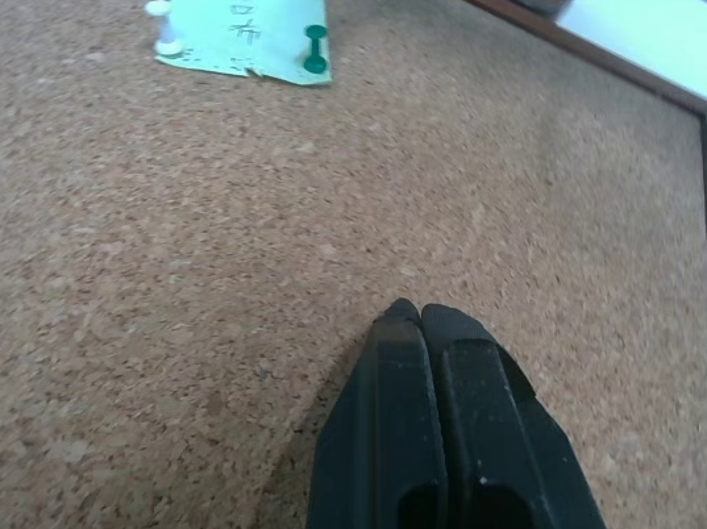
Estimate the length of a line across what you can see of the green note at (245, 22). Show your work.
Actual span: about 5.3 cm
Opposite edges: (171, 22), (325, 22)
Apparent span = 325 - 171 = 154 px
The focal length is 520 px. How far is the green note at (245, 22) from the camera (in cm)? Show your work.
Depth = focal length * actual span / apparent span = 520 * 5.3 / 154 = 17.9 cm
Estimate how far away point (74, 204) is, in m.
0.104
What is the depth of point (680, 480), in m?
0.104
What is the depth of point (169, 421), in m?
0.083
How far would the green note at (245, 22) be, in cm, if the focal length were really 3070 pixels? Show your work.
Depth = focal length * actual span / apparent span = 3070 * 5.3 / 154 = 105.7 cm
